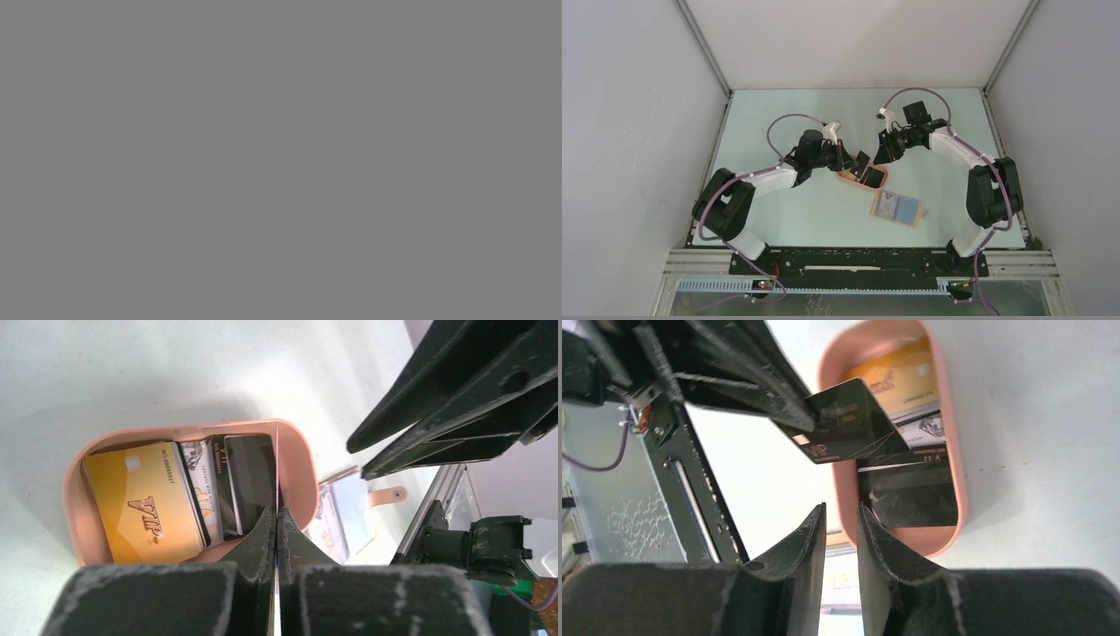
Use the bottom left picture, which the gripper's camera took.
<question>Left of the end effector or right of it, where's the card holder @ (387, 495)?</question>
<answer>right</answer>
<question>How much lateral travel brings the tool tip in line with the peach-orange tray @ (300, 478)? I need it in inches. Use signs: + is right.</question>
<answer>0.8</answer>
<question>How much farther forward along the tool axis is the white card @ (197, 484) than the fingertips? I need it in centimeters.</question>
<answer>5.8</answer>
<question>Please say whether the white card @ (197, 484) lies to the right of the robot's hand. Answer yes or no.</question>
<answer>No.</answer>
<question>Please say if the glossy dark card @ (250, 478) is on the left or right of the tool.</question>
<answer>left</answer>
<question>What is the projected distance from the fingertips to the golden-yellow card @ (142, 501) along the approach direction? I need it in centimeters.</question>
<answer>2.8</answer>
